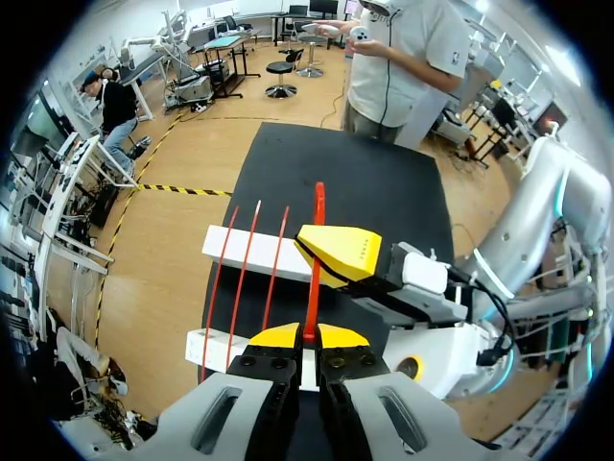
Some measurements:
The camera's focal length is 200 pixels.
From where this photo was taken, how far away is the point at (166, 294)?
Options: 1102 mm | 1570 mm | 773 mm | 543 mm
1102 mm
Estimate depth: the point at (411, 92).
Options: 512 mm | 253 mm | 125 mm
512 mm
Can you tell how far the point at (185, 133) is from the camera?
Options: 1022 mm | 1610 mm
1610 mm
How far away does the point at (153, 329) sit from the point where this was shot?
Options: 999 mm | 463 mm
999 mm
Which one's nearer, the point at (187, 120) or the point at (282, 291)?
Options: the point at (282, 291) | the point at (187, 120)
the point at (282, 291)
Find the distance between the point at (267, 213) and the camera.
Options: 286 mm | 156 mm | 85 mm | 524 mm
524 mm
